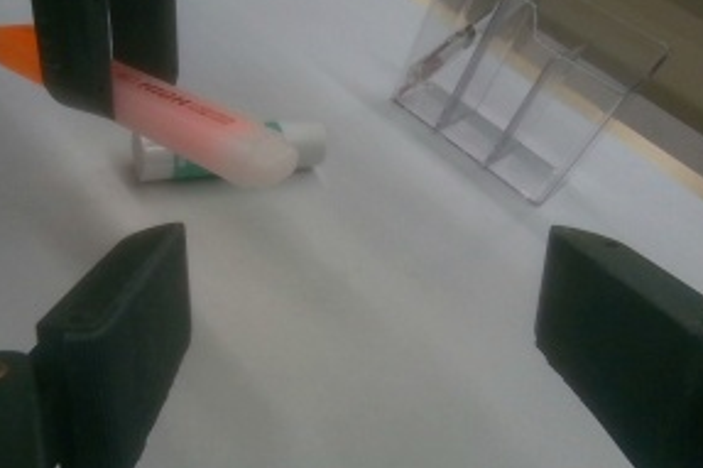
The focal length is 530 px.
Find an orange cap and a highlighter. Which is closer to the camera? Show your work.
Orange cap: at (11, 42), depth ≈ 18.7 cm
Highlighter: at (214, 135), depth ≈ 16.3 cm
Depths: 16.3 < 18.7
Closer to the camera: highlighter
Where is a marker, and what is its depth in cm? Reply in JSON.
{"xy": [157, 165], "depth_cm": 24.6}
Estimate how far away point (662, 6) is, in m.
1.408
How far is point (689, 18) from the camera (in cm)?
137.9
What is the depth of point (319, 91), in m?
0.358
